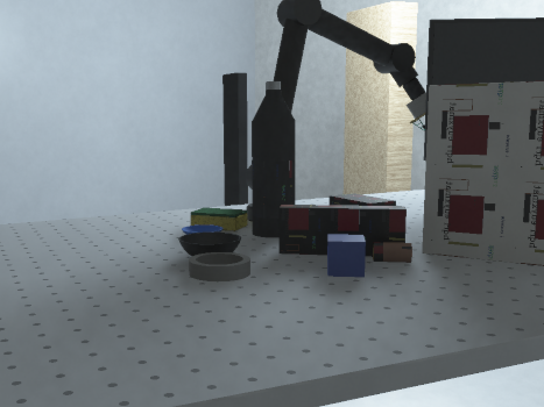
Tell me which of the sponge at [220, 218] and the box at [322, 220] is more distant from the lens. the sponge
The box at [322, 220] to the bottle at [272, 161], how far? 0.20 metres
Report the depth difference of the spot at pixel [165, 240] with respect to the spot at pixel [228, 252]. 0.22 metres
Looking at this photo, what's the depth of the bottle at [272, 161]? 1.29 metres
